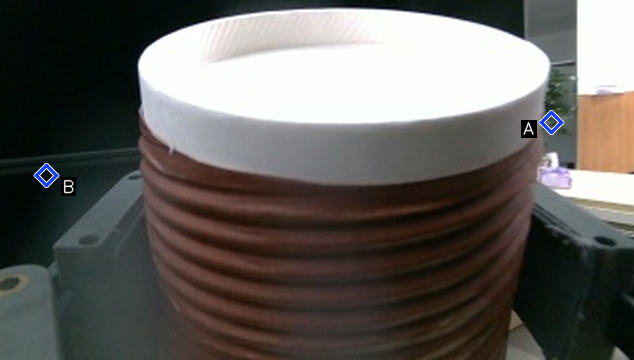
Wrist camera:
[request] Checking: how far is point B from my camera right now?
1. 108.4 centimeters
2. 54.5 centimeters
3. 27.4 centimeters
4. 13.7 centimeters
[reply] 1.
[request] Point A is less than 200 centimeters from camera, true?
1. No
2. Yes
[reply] 1.
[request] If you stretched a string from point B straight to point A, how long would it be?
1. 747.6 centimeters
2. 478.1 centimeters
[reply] 2.
